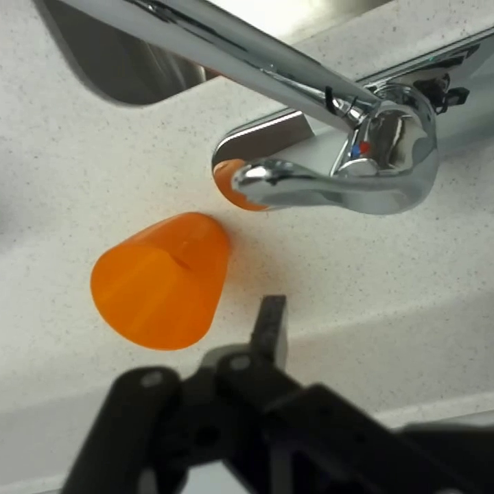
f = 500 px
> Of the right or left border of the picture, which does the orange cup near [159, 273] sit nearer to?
left
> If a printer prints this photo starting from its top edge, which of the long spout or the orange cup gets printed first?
the long spout
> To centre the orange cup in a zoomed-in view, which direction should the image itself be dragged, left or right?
right
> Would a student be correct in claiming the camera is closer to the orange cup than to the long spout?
no
